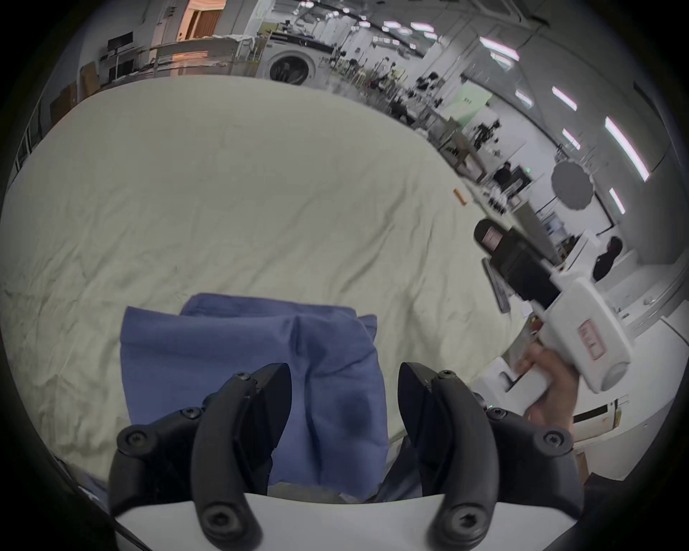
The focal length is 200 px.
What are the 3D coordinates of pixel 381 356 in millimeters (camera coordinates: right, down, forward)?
(45, 99, 236)

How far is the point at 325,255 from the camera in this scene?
0.263 meters

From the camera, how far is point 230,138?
11.11 inches

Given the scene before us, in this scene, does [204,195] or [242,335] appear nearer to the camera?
[242,335]

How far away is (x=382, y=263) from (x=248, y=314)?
0.660ft

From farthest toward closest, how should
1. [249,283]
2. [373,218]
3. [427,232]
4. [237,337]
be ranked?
[427,232] > [373,218] > [249,283] > [237,337]

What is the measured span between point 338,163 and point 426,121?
7182 mm

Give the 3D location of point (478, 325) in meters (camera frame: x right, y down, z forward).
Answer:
(0.282, 0.105, 0.362)

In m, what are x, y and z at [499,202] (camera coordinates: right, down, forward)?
(1.578, -0.753, 1.604)

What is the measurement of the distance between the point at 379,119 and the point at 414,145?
20.7 centimetres

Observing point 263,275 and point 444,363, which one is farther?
point 444,363

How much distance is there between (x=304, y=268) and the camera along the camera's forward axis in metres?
0.240

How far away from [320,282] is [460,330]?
0.271 metres

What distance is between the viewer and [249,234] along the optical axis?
224 mm

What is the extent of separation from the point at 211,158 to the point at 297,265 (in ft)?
0.777

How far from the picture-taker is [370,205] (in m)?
0.357

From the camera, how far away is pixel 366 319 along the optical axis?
0.242 metres

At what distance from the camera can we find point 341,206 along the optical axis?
31.9cm

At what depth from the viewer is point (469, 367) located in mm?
297

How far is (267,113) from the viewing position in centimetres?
38.0

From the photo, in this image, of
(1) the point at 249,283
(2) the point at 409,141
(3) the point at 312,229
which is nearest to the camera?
(1) the point at 249,283

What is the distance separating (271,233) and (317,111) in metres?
0.542
